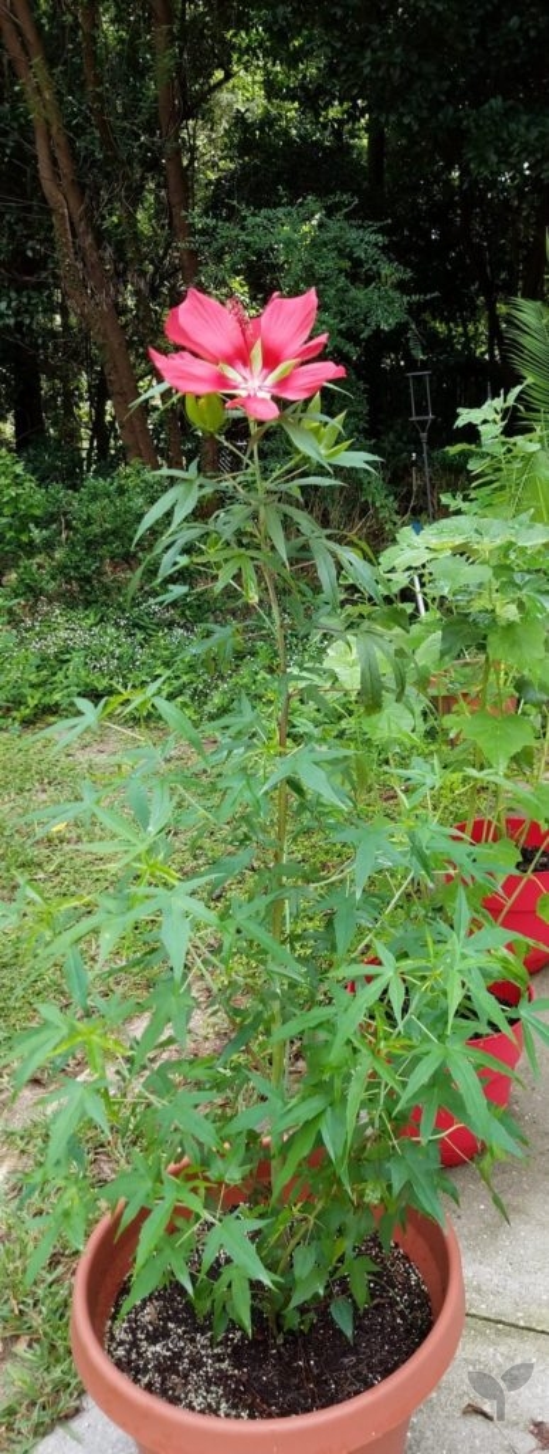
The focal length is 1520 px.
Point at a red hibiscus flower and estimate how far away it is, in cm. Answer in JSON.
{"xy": [246, 352], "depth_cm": 121.2}
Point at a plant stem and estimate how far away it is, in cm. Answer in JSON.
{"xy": [281, 746], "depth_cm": 141.6}
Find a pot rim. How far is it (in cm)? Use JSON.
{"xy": [278, 1426], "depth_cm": 129.7}
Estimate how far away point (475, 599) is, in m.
1.880
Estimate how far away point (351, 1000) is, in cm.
130.0
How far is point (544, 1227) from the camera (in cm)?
192.5
